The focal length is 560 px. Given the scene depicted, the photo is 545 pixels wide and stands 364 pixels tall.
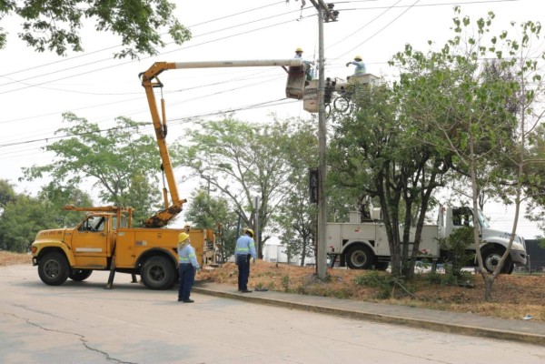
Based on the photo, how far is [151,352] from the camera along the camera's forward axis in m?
7.66

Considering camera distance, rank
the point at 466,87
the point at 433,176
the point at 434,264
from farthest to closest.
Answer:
1. the point at 434,264
2. the point at 433,176
3. the point at 466,87

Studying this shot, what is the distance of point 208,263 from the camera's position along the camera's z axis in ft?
55.8

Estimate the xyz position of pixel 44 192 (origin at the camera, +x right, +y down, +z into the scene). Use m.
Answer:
(-16.00, 0.73, 39.09)

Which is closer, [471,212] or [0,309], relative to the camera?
[0,309]

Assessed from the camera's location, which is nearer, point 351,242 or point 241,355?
point 241,355

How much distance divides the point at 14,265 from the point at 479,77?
21706 mm

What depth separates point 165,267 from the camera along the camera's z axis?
16.0m

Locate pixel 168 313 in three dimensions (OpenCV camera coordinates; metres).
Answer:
(-2.14, 2.70, 11.47)

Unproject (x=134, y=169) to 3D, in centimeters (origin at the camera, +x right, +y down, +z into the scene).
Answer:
(-968, -86, 3925)

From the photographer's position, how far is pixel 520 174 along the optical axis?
1179 centimetres

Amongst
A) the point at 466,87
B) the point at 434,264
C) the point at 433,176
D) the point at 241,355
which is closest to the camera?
the point at 241,355

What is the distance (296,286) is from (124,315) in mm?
5690

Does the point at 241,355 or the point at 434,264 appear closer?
the point at 241,355

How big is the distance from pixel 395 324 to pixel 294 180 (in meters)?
22.9

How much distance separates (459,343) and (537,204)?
923 centimetres

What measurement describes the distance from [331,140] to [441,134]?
129 inches

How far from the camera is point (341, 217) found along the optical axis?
112 ft

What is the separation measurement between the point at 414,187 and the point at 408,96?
3.16 metres

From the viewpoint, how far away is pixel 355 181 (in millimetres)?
14766

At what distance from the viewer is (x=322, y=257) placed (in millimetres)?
15859

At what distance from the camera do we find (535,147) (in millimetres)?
13609

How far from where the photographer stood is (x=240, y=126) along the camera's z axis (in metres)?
36.3
